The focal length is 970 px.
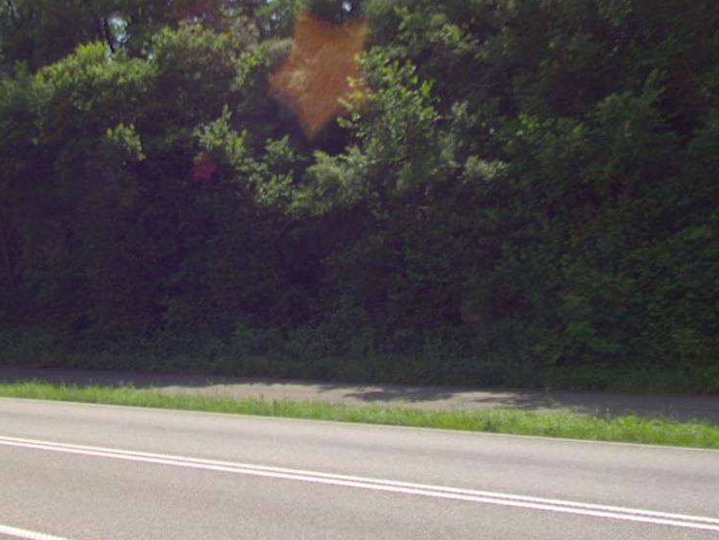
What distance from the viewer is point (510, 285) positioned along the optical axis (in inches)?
854

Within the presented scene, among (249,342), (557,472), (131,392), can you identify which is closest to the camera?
(557,472)

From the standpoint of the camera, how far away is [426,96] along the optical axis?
22.4 metres

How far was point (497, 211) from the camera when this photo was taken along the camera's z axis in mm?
21377

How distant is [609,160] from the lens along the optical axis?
20.1 metres

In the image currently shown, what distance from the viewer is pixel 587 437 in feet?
38.8

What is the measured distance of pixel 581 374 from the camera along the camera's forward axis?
19.4 metres

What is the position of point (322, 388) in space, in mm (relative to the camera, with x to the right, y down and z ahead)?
(-813, 2461, 20811)

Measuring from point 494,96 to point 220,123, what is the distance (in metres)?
6.84

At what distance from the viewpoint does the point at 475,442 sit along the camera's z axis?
11.3 m

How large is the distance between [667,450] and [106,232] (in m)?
19.1

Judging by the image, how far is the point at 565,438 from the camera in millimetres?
11810

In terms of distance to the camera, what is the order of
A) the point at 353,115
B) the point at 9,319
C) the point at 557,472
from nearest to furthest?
the point at 557,472, the point at 353,115, the point at 9,319

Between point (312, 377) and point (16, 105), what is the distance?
11726 millimetres

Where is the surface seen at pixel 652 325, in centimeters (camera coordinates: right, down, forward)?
(526, 101, 1904)

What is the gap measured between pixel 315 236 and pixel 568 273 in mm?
8045

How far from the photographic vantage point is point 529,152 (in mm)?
21426

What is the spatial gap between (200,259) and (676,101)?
12.5 meters

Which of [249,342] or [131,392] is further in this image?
[249,342]

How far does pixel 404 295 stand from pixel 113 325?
8.97 meters

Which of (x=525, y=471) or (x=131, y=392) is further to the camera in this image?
(x=131, y=392)

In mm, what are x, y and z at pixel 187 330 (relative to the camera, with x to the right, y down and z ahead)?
(-4588, 1571, 25483)

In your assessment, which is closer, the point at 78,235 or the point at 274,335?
the point at 274,335
